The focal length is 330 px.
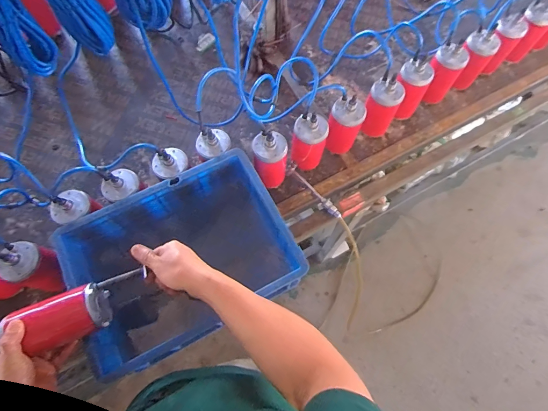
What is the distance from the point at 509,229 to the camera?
149.9 centimetres

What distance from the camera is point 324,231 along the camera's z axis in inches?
52.64

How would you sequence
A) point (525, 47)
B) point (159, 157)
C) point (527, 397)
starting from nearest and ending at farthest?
1. point (159, 157)
2. point (525, 47)
3. point (527, 397)

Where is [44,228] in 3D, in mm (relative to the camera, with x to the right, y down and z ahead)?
(-521, 52, 746)

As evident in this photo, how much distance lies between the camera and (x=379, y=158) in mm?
858

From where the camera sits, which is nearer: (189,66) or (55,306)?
(55,306)

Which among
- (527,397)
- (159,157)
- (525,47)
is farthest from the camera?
(527,397)

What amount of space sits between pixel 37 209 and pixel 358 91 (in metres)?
0.87

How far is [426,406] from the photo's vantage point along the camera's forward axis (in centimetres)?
130.1

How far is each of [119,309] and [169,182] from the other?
28.3 cm

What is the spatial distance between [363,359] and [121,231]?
1130mm

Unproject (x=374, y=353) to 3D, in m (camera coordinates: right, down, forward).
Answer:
(0.424, 0.620, 1.380)

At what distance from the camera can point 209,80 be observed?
0.90 meters

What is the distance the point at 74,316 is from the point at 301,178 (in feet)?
1.76

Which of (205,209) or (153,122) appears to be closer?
(205,209)

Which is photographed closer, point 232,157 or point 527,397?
point 232,157

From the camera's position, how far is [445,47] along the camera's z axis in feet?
2.57

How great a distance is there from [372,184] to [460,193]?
1.03 metres

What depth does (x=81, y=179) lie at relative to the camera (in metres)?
0.77

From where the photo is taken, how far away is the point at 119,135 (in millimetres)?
835

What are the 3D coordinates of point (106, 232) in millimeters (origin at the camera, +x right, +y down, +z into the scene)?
(-342, 54, 669)

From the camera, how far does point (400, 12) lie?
1.01 metres

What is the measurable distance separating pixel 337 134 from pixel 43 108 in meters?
0.75
